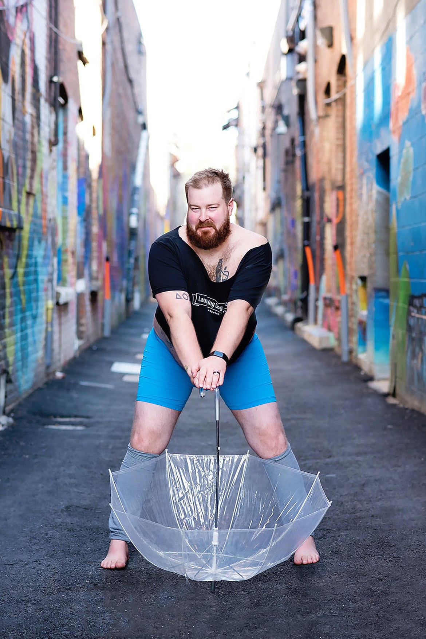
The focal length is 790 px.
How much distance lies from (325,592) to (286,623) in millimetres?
348

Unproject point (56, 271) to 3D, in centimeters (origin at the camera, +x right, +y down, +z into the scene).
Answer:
(-192, -59, 972)

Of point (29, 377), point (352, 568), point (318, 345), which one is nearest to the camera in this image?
point (352, 568)

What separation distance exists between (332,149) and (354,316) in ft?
12.0

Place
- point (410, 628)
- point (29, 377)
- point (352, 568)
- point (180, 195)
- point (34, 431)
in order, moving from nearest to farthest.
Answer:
point (410, 628) < point (352, 568) < point (34, 431) < point (29, 377) < point (180, 195)

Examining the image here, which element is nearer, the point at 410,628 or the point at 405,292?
the point at 410,628

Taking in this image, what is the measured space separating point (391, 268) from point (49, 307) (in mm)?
3852

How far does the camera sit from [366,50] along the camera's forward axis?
9.70 meters

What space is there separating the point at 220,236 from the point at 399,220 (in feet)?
15.1

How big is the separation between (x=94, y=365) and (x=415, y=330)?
512cm

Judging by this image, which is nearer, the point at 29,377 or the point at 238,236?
the point at 238,236

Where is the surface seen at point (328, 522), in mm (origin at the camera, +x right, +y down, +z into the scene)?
(611, 1075, 4180)

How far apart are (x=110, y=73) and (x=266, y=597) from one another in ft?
45.9

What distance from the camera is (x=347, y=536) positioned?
155 inches

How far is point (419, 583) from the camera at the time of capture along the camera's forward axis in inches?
130

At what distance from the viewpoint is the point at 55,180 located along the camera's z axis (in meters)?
9.73

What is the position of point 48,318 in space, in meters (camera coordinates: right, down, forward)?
(-1.88, -0.02, 9.01)

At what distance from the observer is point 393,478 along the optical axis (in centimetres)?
498

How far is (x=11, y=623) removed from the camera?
2.93m

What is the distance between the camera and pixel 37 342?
8328 millimetres

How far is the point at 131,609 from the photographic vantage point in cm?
308

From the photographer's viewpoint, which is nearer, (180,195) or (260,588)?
(260,588)

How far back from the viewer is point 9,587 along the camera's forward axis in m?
3.29
